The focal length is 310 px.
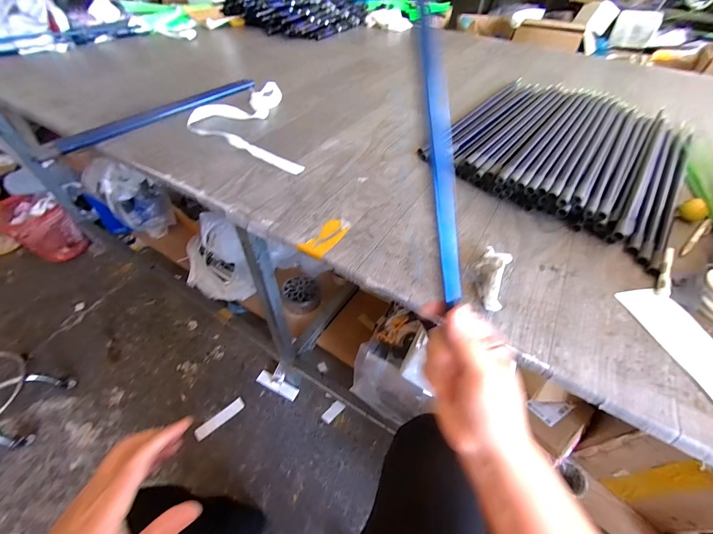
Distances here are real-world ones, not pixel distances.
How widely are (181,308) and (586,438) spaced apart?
1421mm

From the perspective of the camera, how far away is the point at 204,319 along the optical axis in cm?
123.8

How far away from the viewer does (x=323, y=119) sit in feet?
2.50

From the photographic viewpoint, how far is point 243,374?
3.680 feet

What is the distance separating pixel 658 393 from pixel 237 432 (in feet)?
3.47

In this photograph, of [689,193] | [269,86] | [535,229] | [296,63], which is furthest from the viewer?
[296,63]

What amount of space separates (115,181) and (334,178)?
100.4 cm

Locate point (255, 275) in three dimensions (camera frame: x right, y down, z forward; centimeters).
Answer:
(-21.7, 1.9, 66.1)

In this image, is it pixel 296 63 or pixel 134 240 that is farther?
pixel 134 240

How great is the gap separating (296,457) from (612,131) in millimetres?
1191

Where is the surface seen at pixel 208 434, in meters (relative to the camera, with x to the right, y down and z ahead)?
(-0.473, 0.537, 0.987)

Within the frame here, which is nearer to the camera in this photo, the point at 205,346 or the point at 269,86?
the point at 269,86

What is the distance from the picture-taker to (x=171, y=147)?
2.031 ft

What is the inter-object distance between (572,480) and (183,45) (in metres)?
1.95

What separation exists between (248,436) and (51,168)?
1.26 meters

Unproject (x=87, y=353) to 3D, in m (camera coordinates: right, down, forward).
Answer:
(-0.999, 0.321, 1.147)

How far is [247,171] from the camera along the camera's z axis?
0.58 metres

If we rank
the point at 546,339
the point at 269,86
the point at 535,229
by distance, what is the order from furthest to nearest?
1. the point at 269,86
2. the point at 535,229
3. the point at 546,339

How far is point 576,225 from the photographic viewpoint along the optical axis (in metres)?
0.49

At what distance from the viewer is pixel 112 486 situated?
22.7 centimetres

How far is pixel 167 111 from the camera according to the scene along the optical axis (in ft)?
2.33

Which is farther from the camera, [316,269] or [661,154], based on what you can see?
[316,269]

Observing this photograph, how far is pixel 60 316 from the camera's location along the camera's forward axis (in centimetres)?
125.0
